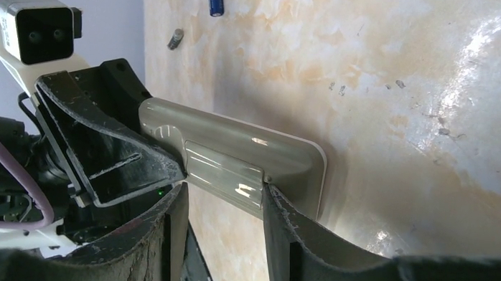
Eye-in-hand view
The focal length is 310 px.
How much further along its pointing direction must the tool tip go to reach the level of the small bluish-purple cylindrical battery? Give it in m. Answer in JSON.
Answer: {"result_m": 0.16}
What is the lateral distance, with direction, from the gripper tips to the small bluish-purple cylindrical battery? Give it in m. Answer in JSON. Positive means left.
Answer: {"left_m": 0.01}
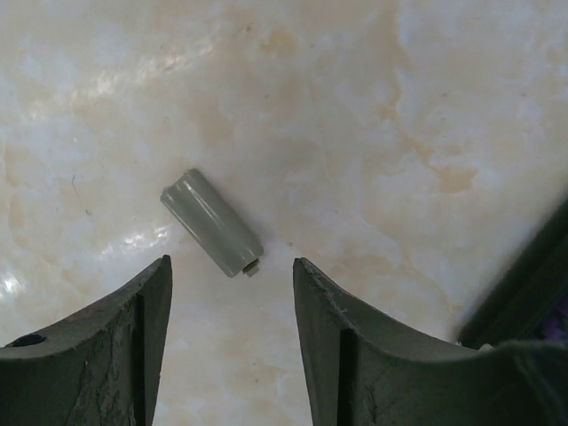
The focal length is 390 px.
How much further along its pointing direction must the tool tip go to reach the level of the dark grey battery? Give it in m. Answer in JSON.
Answer: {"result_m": 0.05}
What is the lateral distance, with direction, from the gripper tips to the dark grey battery? Give it in m. Answer in JSON. Positive means left.
Answer: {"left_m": 0.02}
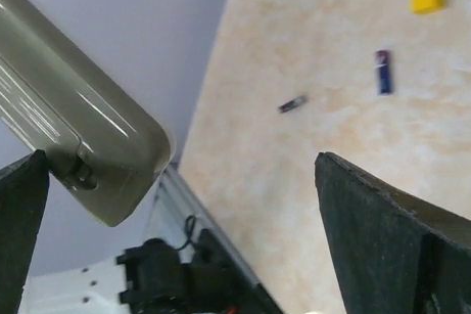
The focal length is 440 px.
How much further along its pointing direction must the tool tip go to reach the level of the small bluish-purple cylindrical battery? Give it in m. Answer in JSON.
Answer: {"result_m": 0.22}
What is the lateral distance, with direction, from the gripper tips to the small bluish-purple cylindrical battery? Give it in m. Answer in JSON. Positive means left.
Answer: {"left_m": -0.19}
